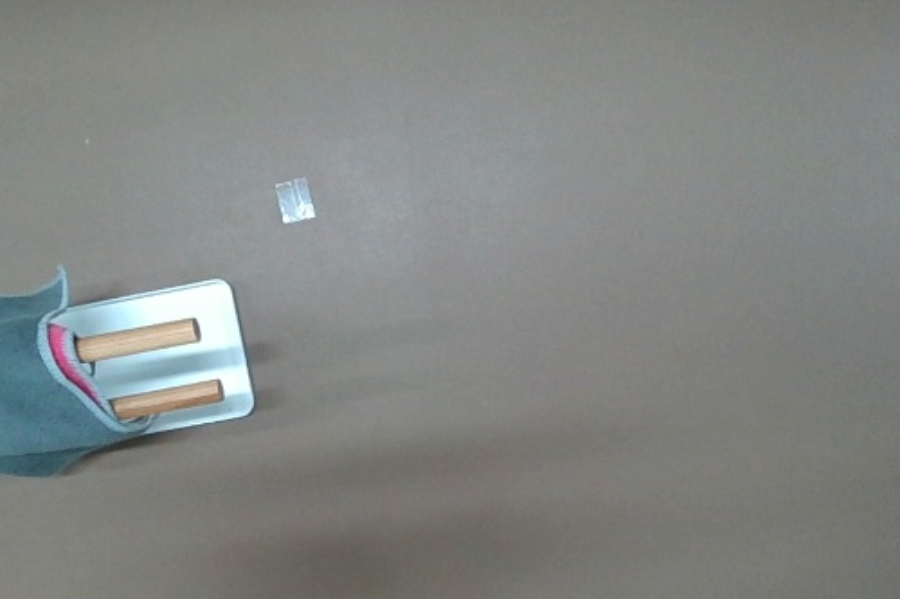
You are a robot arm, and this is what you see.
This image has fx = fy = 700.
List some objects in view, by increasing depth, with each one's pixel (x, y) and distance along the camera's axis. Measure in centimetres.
1. clear tape piece: [294, 198], 52.6 cm
2. white rectangular tray: [218, 353], 53.4 cm

